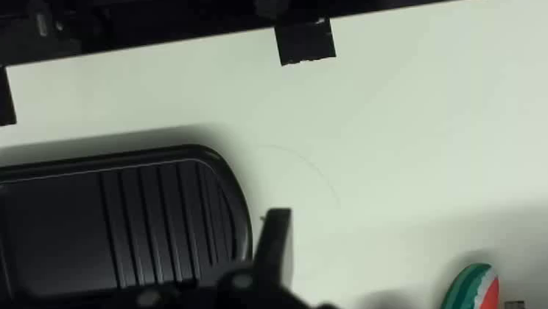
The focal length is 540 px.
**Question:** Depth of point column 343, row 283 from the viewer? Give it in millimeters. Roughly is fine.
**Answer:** 505 mm.

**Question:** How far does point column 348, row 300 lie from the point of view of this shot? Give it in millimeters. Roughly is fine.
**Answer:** 506 mm.

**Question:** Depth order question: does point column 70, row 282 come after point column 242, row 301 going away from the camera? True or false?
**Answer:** True.

